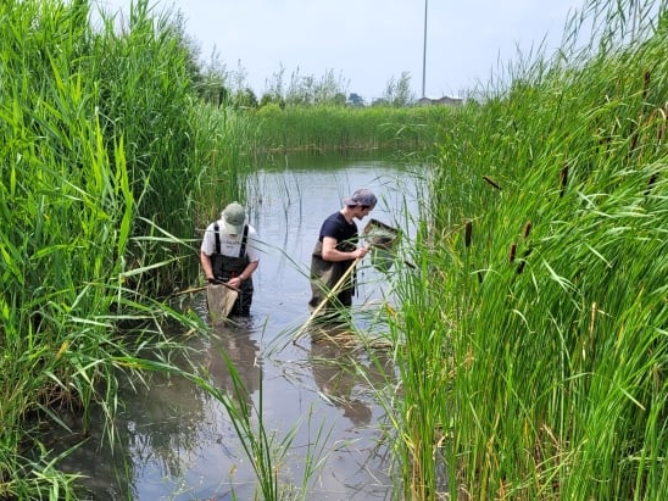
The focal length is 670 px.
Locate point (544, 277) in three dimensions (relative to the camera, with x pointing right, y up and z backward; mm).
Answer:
(723, -92, -2323)

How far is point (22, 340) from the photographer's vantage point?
10.5ft

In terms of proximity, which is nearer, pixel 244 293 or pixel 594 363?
pixel 594 363

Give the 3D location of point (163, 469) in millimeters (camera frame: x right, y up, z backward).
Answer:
(-909, -1172, -3542)

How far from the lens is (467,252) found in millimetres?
2938

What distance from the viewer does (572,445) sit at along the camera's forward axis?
220 cm

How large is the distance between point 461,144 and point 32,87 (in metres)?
4.38

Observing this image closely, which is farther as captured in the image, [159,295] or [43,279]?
[159,295]

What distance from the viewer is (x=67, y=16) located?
188 inches

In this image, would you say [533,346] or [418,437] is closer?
[533,346]

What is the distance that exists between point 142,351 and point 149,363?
118 inches

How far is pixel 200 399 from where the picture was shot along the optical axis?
445 cm

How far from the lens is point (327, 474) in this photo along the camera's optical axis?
3.48 m

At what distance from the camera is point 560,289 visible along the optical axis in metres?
2.33

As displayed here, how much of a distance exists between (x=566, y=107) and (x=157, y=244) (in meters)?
3.55

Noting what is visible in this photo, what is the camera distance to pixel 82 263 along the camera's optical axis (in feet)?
10.8

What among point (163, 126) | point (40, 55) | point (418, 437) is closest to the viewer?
point (418, 437)

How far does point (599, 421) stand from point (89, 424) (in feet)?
9.87

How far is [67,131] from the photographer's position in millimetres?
3771

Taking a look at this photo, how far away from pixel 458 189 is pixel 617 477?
3536 mm

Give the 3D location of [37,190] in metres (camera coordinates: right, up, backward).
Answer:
(-1.30, 0.26, -2.89)

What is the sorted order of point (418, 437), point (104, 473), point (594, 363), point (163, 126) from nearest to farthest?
point (594, 363) < point (418, 437) < point (104, 473) < point (163, 126)

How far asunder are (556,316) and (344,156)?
19517 mm
